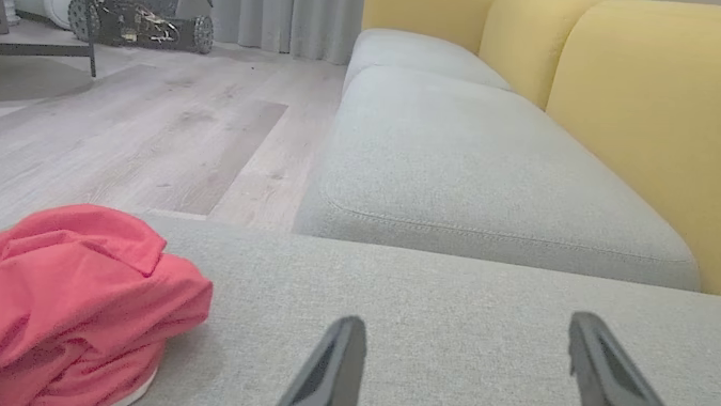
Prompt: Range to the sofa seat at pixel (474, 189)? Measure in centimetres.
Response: About 69.7 centimetres from the camera.

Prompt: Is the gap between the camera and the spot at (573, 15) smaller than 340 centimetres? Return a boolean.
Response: true

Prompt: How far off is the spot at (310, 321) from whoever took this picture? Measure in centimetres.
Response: Maybe 34.1 centimetres.

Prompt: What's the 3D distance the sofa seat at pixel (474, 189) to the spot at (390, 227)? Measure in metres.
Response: Around 0.139 metres, point to point.

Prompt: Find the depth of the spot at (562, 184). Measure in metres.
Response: Looks like 0.762 metres.

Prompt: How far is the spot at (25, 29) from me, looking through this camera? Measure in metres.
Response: I'd estimate 3.030 metres.

